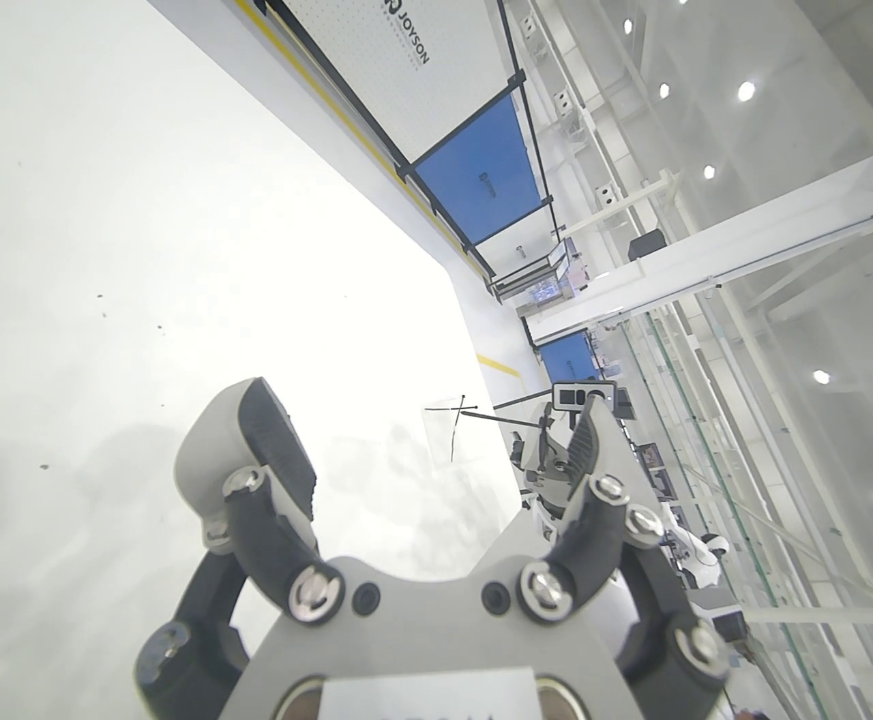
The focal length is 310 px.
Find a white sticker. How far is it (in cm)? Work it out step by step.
Position in the image: (477, 693)
Opposite edges: (322, 694), (536, 694)
Apparent span = 536 - 322 = 214 px
Real span: about 3.5 cm
Distance from the camera = focal length * real span / apparent span = 310 * 3.5 / 214 = 5.1 cm
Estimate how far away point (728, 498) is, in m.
3.770
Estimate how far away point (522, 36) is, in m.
4.160
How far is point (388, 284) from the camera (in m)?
0.462
